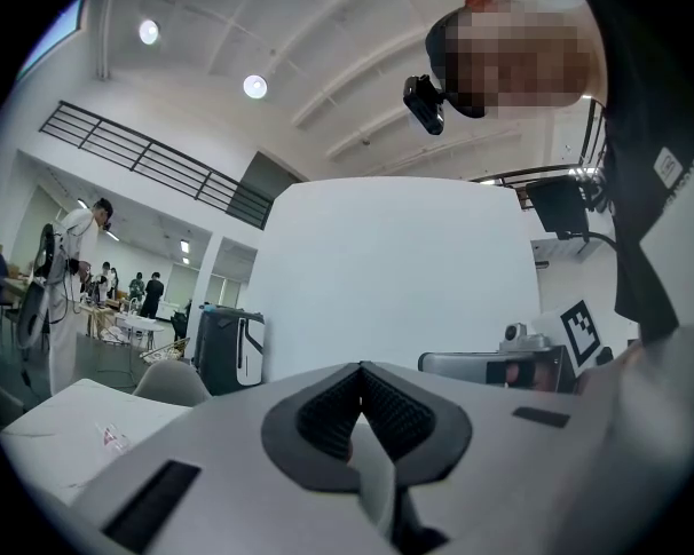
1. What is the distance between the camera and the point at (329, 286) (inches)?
Close to 61.3 in.
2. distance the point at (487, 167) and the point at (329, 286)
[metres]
That's roughly 5.675 m.
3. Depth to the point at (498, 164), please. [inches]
The point at (498, 164) sits about 130.1 in away.
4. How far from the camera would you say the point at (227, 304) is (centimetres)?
It's 659.9 cm away.
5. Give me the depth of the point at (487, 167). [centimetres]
Approximately 357.0 cm.
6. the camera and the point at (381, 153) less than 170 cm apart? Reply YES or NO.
NO
